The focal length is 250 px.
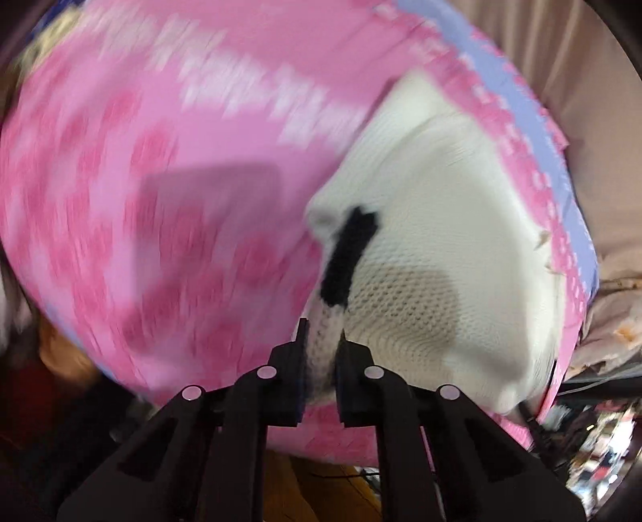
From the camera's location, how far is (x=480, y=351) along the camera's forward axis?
200 mm

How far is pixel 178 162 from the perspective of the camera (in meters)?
0.132

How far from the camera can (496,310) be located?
0.215 m

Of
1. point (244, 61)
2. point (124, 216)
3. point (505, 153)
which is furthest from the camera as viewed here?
point (505, 153)

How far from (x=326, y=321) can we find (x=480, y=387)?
218 millimetres

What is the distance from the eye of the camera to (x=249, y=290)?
0.147m

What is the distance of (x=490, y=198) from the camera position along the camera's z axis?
0.770 feet

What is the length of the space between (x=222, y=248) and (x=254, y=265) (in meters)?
0.023

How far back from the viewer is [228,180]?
5.67 inches

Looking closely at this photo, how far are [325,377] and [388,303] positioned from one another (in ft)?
0.291

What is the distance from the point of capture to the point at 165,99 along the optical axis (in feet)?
0.407

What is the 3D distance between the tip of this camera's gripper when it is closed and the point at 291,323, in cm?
3.1

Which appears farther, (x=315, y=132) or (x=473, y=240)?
(x=473, y=240)

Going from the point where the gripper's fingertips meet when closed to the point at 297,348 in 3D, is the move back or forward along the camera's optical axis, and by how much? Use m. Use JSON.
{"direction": "back", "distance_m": 0.037}

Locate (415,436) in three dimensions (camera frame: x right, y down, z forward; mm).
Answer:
(25, 47, 50)

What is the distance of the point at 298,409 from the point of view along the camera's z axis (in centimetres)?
6.9

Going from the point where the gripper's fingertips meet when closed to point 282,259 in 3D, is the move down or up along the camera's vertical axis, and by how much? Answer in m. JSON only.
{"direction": "up", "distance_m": 0.037}

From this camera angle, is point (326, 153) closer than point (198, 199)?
No

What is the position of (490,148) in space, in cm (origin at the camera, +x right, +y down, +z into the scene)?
(22.8, -15.2, 24.9)

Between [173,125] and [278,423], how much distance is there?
0.181 m

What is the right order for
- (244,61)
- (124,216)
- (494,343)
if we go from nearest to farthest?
1. (124,216)
2. (244,61)
3. (494,343)

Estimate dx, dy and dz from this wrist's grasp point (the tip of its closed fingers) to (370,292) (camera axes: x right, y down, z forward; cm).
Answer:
(3.4, -1.4, 3.7)

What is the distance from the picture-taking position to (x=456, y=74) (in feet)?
0.780

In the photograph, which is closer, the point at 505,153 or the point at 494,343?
the point at 494,343

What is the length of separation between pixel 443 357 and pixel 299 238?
16.2 centimetres

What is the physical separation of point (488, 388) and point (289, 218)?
0.271 m

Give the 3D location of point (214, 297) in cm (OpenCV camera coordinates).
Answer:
(-6.5, 2.1, 13.9)
